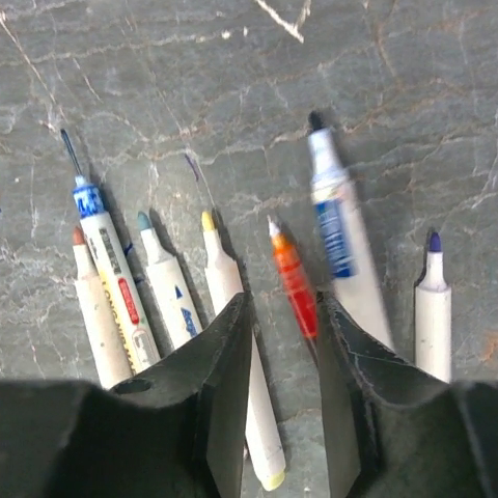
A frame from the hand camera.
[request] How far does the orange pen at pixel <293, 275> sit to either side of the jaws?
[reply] 3 mm to the right
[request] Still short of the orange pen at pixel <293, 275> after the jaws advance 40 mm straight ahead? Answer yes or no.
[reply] no
